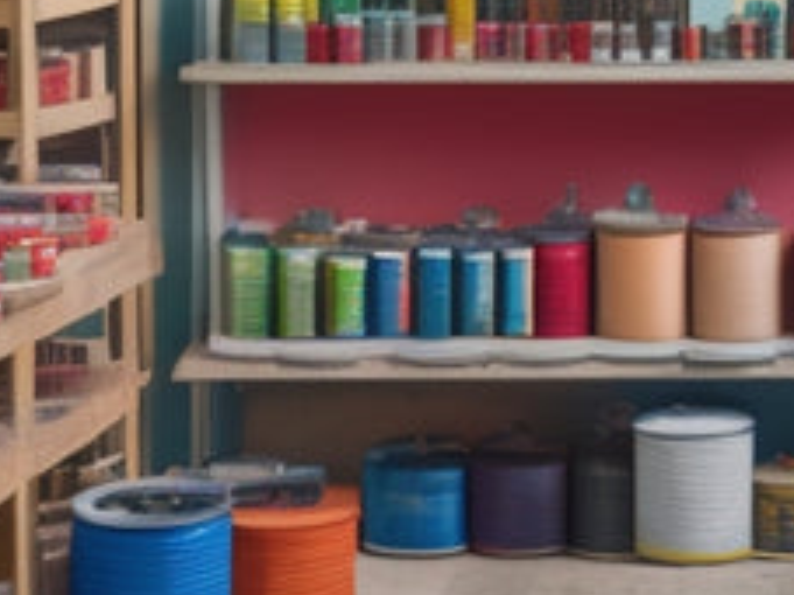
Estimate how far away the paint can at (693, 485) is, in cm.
665.2
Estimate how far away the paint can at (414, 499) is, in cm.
673.8
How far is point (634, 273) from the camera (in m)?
6.785
